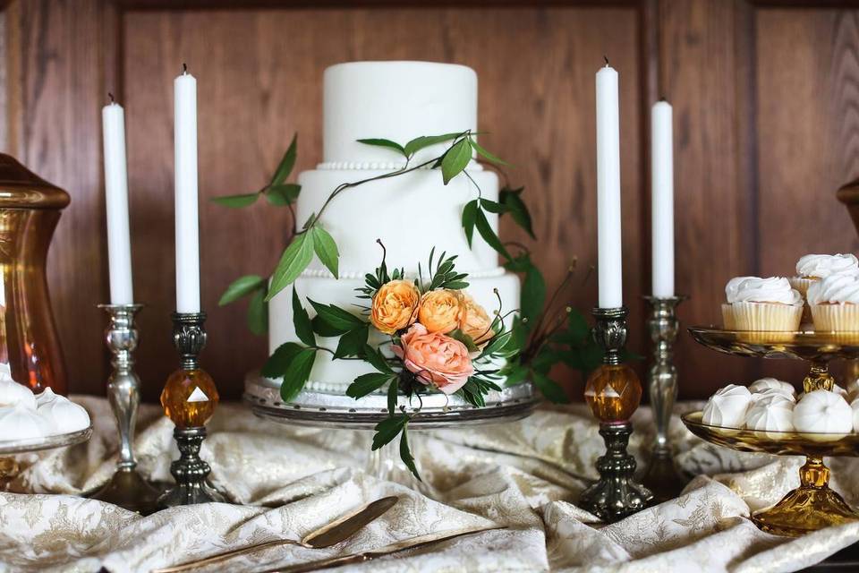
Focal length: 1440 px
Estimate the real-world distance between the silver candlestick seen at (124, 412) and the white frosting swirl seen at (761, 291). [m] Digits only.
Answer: 0.62
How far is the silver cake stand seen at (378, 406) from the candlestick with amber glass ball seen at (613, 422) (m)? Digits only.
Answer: 0.22
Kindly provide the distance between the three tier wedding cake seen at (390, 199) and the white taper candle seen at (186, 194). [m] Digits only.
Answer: 0.19
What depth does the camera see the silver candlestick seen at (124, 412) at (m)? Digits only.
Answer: 1.40
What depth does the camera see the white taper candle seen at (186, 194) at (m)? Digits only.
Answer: 1.34
